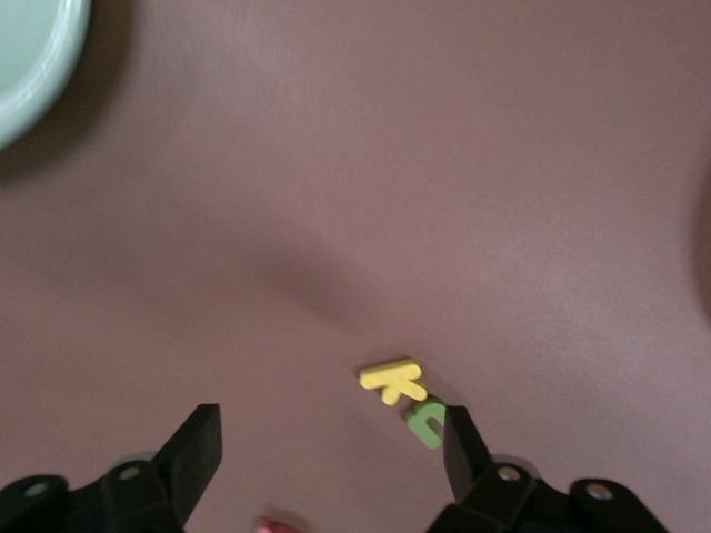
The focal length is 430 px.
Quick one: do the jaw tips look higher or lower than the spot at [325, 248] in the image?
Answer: The jaw tips are lower in the image.
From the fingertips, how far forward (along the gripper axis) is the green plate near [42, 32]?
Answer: To be level with the green plate near [42, 32], the gripper must still advance 2.4 inches.
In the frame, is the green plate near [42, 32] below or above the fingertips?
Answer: In the frame, the green plate near [42, 32] is above the fingertips.
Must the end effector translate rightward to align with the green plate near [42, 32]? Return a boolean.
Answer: False
